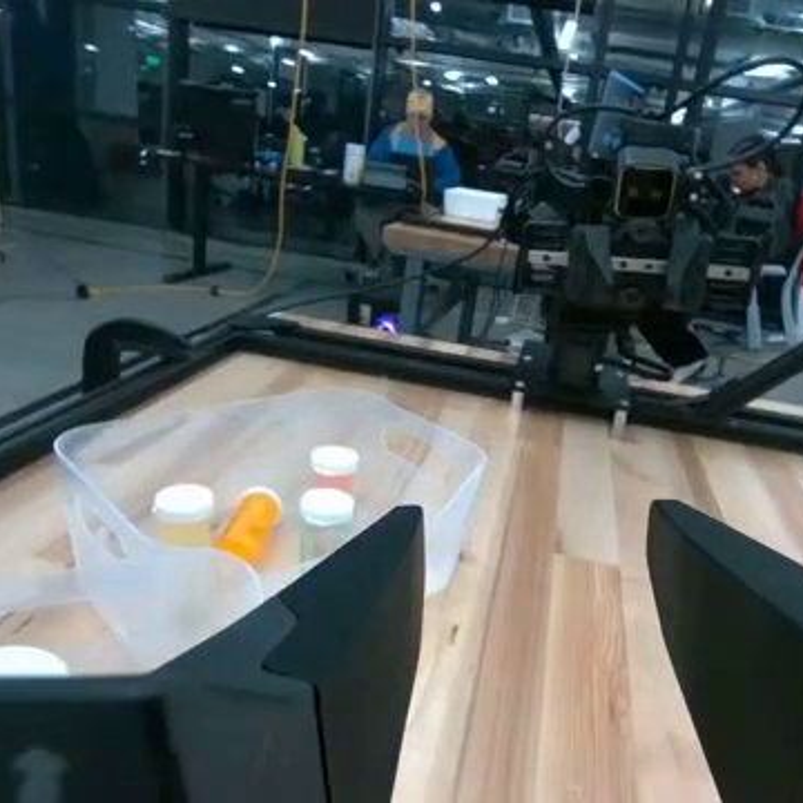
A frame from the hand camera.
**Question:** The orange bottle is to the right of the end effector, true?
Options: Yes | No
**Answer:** No

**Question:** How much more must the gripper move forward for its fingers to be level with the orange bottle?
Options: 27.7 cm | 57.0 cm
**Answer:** 27.7 cm

